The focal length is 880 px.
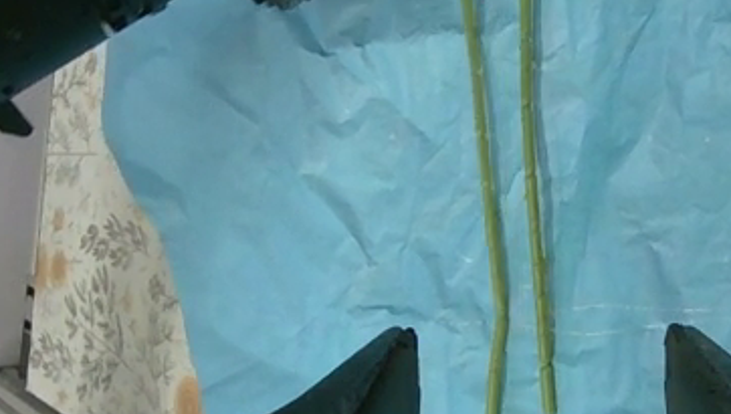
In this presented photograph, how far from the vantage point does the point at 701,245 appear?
283 millimetres

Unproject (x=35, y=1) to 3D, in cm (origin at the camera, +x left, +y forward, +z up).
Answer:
(10.5, 31.4, 6.7)

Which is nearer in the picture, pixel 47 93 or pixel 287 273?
pixel 287 273

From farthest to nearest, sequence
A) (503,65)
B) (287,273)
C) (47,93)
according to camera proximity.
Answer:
(47,93), (287,273), (503,65)

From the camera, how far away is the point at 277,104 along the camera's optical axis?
18.40 inches

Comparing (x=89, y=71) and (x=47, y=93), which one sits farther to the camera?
(x=47, y=93)

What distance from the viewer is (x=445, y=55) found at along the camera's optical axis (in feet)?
1.27

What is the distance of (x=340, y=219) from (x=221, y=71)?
121 mm

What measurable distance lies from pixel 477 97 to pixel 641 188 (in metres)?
0.09

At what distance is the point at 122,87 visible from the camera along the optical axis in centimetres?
57.4

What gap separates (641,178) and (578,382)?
3.24 inches

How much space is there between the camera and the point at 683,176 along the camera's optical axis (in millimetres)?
289

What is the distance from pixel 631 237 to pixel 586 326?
40 mm

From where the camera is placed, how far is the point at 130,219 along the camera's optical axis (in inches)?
24.91

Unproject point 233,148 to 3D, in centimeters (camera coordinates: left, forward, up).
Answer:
(6.8, 49.6, 3.1)

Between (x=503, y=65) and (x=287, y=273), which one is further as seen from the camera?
(x=287, y=273)

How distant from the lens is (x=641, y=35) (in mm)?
305

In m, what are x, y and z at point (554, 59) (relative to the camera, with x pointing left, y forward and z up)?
(-0.074, 0.338, 0.058)

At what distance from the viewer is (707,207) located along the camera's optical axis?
0.28 metres

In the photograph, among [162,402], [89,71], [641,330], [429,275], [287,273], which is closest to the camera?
[641,330]

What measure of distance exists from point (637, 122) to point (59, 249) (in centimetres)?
53.1

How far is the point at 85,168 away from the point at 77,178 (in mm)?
13

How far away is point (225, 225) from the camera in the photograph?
19.84 inches
